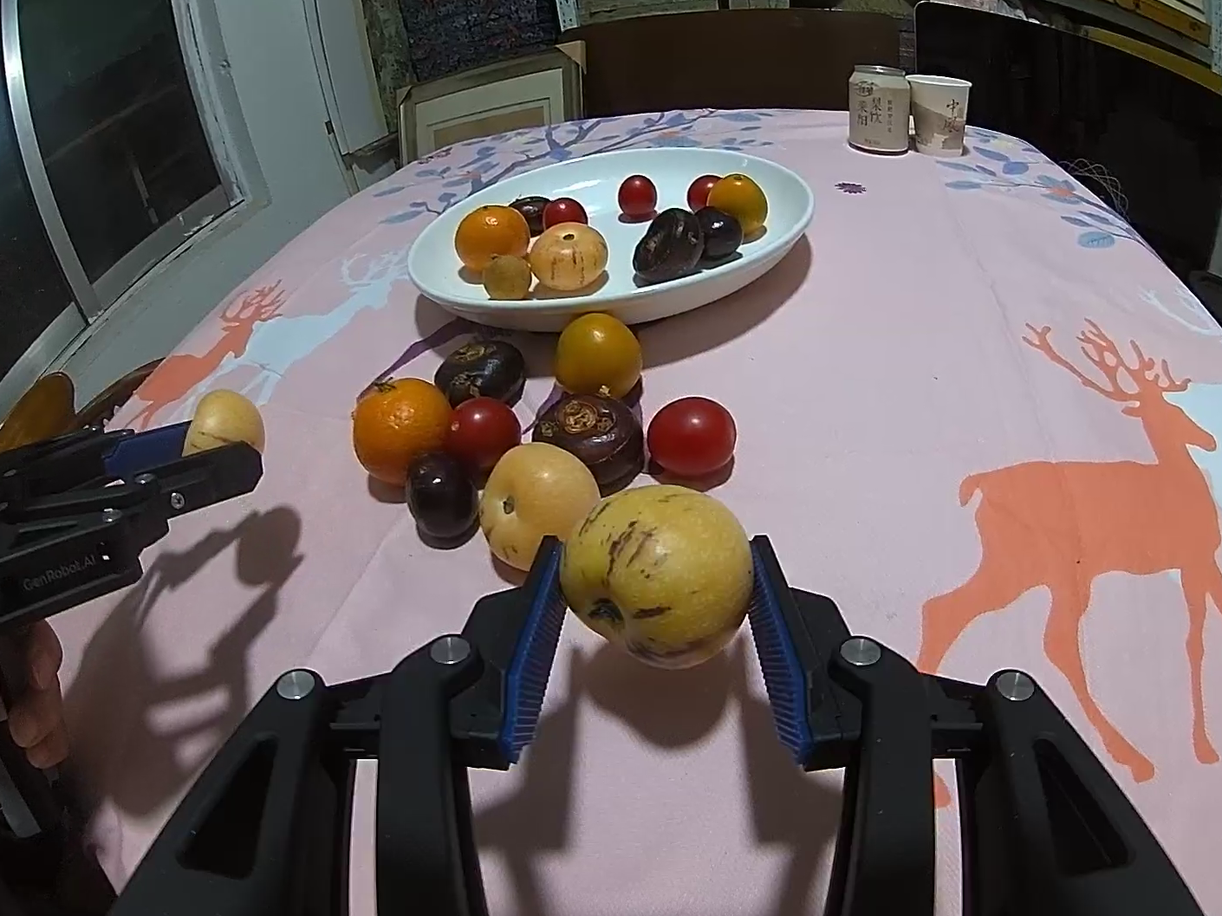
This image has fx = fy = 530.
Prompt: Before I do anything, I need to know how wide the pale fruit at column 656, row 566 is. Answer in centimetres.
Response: About 3.8 centimetres.

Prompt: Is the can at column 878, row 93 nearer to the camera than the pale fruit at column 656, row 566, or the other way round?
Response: The pale fruit.

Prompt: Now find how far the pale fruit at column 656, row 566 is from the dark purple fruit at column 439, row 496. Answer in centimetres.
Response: About 10.9 centimetres.

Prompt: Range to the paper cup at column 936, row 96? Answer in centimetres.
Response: About 41.2 centimetres.

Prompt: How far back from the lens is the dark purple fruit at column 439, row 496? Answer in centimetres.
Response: About 17.5 centimetres.

